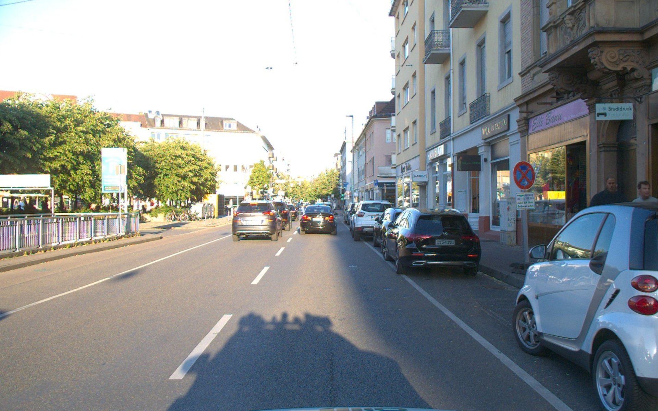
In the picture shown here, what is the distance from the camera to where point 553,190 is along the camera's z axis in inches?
689

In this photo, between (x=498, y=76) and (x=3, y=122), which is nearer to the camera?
(x=498, y=76)

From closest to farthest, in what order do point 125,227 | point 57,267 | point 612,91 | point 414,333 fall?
1. point 414,333
2. point 612,91
3. point 57,267
4. point 125,227

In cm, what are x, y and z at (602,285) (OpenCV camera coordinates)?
(213, 63, 441)

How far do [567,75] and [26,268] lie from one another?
47.2 feet

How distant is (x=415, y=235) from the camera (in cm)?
1190

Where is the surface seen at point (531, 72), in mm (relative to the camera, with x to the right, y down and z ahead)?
(5975, -3749, 16767)

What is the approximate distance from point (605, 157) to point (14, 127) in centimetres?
3077

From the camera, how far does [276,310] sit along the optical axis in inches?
326

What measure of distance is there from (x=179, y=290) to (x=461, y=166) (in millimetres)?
14693

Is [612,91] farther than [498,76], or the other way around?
[498,76]

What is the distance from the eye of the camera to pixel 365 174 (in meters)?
78.0

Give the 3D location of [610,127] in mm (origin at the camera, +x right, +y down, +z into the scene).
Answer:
(6230, -1597, 12504)

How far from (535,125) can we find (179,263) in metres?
10.9

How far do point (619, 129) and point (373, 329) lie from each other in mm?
8770

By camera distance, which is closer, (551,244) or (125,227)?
(551,244)

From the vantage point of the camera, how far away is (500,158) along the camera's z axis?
67.4ft

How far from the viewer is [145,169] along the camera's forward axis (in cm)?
4697

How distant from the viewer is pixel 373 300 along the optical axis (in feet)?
30.1

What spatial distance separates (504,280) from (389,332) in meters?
5.75

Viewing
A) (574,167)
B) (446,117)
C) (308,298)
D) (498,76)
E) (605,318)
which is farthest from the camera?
(446,117)

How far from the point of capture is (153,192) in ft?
155

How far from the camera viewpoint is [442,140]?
28.8 meters
